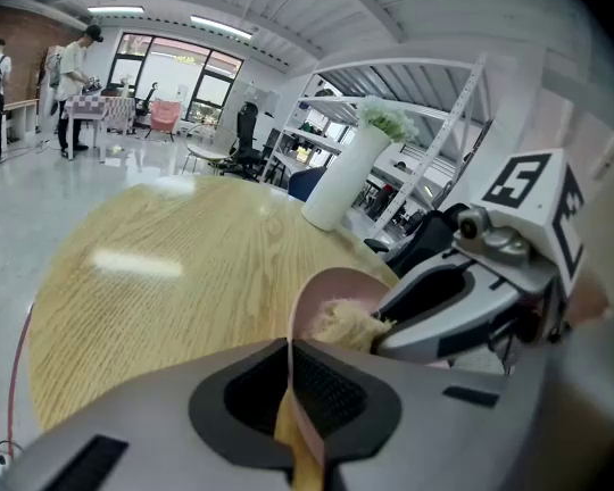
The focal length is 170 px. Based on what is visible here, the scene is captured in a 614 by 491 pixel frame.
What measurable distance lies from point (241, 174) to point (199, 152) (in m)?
1.379

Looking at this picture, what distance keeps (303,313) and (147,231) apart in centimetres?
18.3

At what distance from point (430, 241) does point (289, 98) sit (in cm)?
534.9

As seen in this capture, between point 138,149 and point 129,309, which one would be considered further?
point 138,149

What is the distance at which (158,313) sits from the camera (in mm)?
95

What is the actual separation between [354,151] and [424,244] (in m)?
0.986

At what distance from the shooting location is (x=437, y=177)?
4.996 m

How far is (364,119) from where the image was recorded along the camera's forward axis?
0.285 metres

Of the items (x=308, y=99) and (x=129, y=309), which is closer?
(x=129, y=309)

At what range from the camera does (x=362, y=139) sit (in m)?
0.306

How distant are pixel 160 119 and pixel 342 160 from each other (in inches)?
171.81

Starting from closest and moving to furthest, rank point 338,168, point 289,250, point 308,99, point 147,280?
point 147,280 < point 289,250 < point 338,168 < point 308,99

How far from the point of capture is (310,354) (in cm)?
8.3

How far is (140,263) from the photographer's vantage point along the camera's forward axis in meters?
0.111

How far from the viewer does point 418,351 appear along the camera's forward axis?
0.088 metres

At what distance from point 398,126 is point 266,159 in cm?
261.0

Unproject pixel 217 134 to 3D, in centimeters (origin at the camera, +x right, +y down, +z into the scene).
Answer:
(-237.9, -313.2, 393.8)

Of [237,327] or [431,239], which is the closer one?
[237,327]

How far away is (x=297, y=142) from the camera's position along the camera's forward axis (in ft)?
16.715

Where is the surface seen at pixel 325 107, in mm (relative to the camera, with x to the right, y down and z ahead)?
(253, -1597, 1713)

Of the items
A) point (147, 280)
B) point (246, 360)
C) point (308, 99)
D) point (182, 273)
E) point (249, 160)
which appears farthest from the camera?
point (249, 160)

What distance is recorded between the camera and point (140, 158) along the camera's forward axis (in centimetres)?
170.4

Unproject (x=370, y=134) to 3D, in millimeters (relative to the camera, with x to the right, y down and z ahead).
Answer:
(124, -212, 295)
